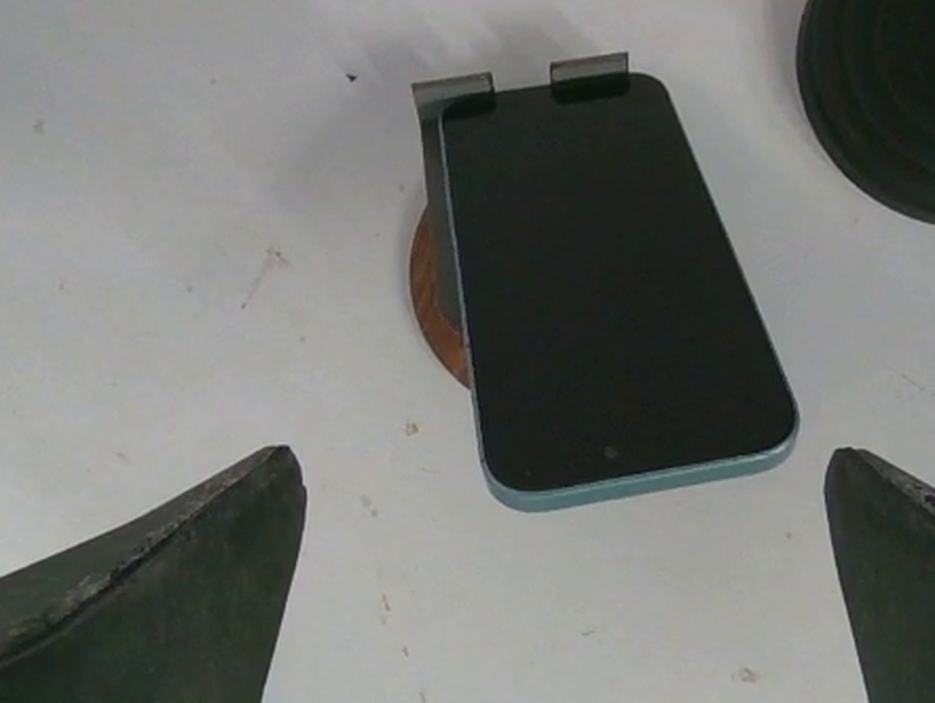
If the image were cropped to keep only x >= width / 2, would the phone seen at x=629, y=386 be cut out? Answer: no
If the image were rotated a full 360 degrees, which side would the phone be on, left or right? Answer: right
